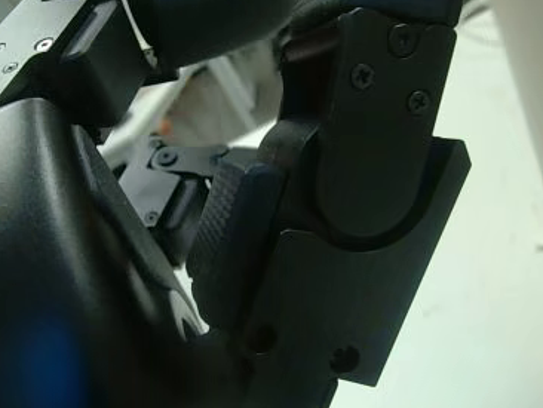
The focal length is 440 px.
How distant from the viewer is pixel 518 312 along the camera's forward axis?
22.1 cm

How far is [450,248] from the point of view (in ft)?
0.914

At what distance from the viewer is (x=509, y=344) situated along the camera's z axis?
210 mm

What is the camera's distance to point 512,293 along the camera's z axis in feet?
0.760

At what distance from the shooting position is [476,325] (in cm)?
22.6

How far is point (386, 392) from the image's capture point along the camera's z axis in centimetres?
21.8

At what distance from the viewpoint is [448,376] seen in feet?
0.689

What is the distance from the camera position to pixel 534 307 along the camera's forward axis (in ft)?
0.716
